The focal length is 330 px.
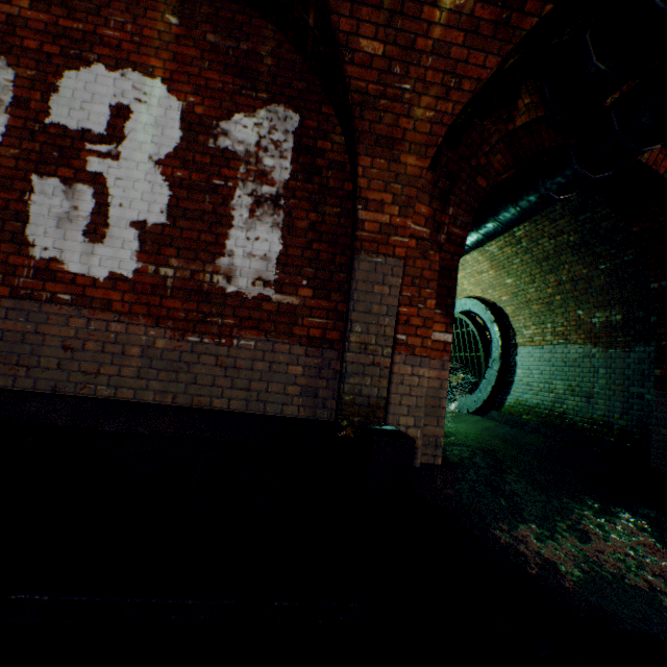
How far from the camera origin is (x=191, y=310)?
299 centimetres

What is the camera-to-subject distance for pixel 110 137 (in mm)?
2994

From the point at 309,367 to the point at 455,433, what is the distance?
614cm

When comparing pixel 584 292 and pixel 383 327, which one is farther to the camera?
pixel 584 292

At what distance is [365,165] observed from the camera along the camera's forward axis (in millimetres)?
3000

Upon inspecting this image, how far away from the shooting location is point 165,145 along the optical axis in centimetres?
305

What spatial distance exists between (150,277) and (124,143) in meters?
1.25

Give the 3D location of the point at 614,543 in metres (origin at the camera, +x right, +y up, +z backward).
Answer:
(2.79, -2.08, -3.31)

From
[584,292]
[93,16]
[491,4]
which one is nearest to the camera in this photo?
[491,4]

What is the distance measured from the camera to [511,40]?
2.73 m

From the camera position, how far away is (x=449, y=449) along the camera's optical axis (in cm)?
666

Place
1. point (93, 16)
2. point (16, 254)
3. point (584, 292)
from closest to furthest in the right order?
point (16, 254)
point (93, 16)
point (584, 292)

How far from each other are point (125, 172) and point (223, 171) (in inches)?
33.5

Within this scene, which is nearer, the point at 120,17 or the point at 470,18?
the point at 470,18

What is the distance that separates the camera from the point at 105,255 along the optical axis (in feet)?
9.57

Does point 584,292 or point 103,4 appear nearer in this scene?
point 103,4

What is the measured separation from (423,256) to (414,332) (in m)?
0.75

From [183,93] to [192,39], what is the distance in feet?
1.81

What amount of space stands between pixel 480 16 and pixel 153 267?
338cm

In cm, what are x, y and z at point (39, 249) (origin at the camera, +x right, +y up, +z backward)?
(-251, 72, -285)

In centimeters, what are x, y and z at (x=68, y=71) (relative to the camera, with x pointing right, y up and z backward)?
(-237, 234, -298)

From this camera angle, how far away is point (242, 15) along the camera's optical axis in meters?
3.24

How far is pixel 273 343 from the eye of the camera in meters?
3.07
